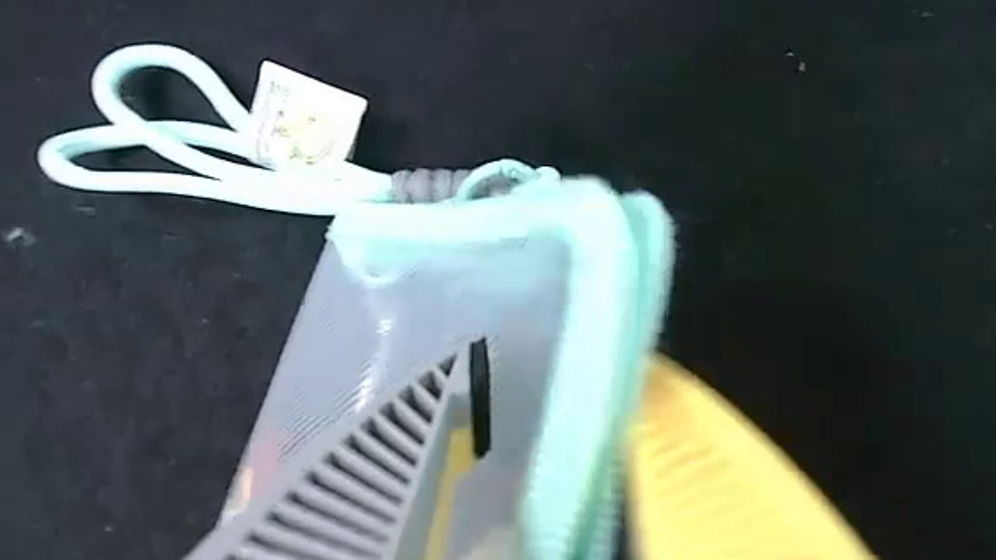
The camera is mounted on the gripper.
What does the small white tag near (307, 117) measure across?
1.2 in wide.
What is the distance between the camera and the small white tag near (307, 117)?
Depth: 8.6 in.
